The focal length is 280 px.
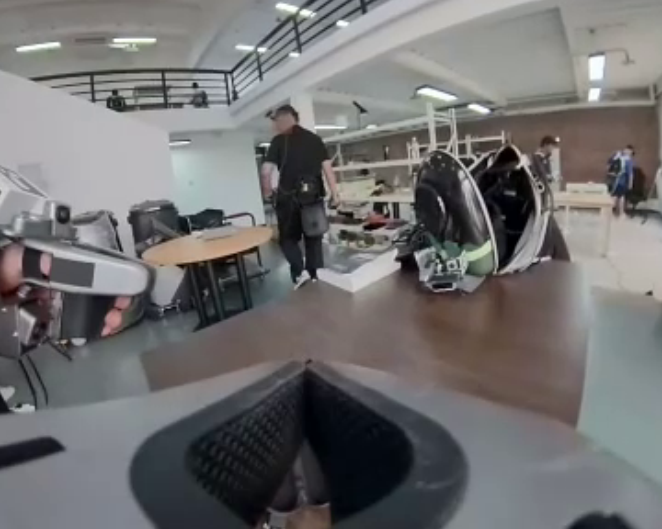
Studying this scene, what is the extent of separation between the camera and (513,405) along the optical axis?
0.418 meters

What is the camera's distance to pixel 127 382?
62.82 inches

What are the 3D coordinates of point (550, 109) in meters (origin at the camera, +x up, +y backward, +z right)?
(3.072, -4.472, 4.702)

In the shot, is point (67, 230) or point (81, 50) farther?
point (81, 50)

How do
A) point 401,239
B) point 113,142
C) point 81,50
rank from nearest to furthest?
point 401,239, point 113,142, point 81,50

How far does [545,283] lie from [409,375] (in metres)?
0.597

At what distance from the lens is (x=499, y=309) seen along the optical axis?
0.697 meters

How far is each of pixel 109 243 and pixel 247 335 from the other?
6.861ft

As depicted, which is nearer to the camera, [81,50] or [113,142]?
[113,142]

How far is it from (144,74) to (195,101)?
4.069ft

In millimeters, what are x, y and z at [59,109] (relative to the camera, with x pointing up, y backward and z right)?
(1777, -2092, -3240)

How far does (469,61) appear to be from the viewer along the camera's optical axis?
3429 mm

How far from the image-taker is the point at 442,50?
3078 millimetres

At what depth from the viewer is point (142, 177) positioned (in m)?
3.110

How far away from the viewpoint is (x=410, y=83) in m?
4.209

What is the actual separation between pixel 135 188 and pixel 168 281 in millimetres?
1759

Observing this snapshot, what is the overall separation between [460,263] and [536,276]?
299 mm

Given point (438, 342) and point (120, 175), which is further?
point (120, 175)

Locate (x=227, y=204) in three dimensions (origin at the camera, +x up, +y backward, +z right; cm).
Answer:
(134.3, -593.2, -237.2)

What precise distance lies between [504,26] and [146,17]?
700.2cm

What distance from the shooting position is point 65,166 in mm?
2285

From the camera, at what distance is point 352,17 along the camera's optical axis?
2.855m

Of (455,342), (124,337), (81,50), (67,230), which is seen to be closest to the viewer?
(67,230)
